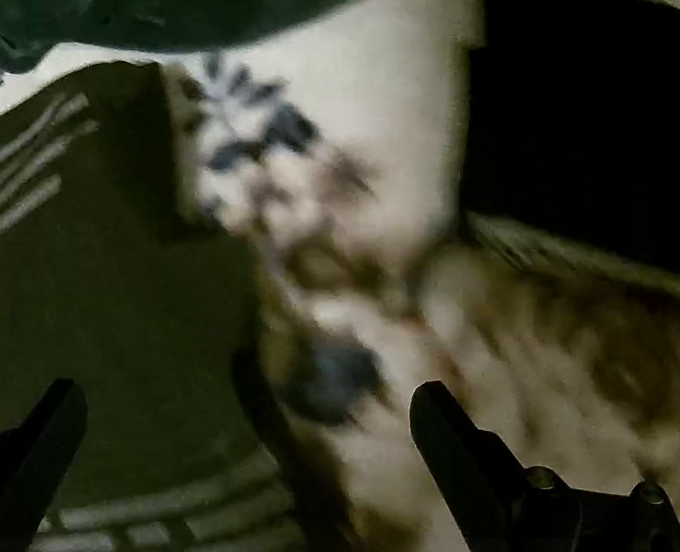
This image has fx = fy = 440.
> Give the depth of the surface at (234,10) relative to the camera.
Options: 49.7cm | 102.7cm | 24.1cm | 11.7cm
24.1cm
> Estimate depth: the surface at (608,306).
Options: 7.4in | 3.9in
7.4in
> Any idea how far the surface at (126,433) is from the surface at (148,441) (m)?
0.017m
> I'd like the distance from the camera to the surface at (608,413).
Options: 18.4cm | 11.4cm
18.4cm
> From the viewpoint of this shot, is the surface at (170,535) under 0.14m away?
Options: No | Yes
No
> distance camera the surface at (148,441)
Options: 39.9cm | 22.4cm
22.4cm
